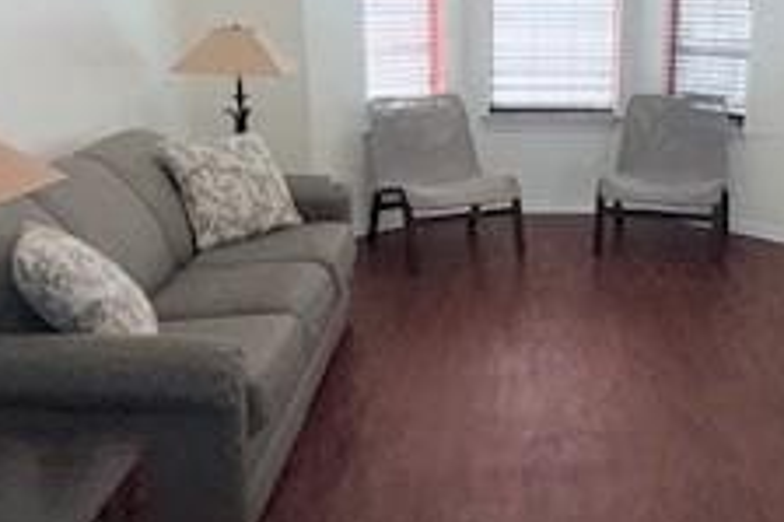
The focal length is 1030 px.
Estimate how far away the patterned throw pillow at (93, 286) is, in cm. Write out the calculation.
Endpoints: (14, 245), (157, 334)
True size ≈ 42.3 cm
Size in the image = √((157 − 14)² + (334 − 245)²) = 168 px
Distance = focal length × true size / size in the image = 1030 × 42.3 / 168 = 259.3 cm
